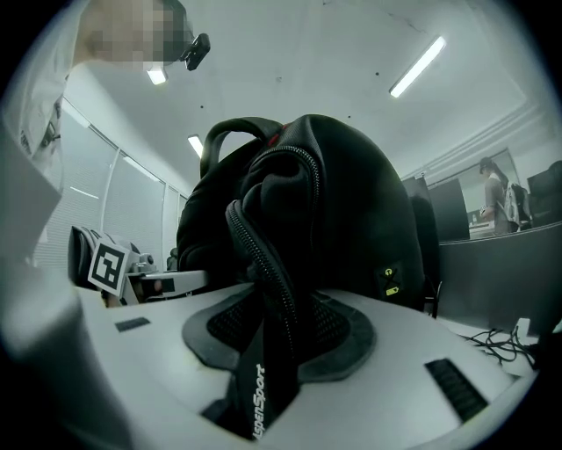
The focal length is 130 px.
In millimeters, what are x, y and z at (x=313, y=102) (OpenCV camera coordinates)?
(557, -2123, 1833)

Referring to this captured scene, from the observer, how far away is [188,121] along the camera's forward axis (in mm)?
1997

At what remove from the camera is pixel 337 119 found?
2166mm

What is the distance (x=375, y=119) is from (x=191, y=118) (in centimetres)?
374.6

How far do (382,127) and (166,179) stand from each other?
4.687m

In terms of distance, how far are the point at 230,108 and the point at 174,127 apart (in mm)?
1383

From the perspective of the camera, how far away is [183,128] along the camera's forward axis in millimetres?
2129

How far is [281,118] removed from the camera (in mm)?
2190

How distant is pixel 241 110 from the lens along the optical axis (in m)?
1.979

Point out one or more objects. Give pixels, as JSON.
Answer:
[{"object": "printed strap", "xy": [262, 352]}]

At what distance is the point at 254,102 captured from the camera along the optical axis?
1840mm

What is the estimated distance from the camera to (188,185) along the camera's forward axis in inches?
113.07

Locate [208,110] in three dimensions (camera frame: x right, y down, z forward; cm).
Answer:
(-137.1, -211.3, 185.9)

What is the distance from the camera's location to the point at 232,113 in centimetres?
203.2
